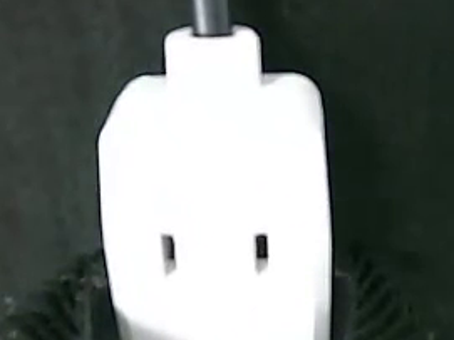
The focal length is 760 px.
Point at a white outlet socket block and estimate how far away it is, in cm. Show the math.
Position in the image: (213, 158)
Edge pixels: (104, 236), (330, 219)
Size in the image = sqrt((330 - 104)**2 + (236 - 219)**2) = 227 px
True size ~ 3.0 cm
Distance = focal length * true size / size in the image = 760 * 3.0 / 227 = 10.0 cm
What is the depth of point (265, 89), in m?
0.10
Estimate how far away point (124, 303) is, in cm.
10.5
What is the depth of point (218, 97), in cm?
9.7
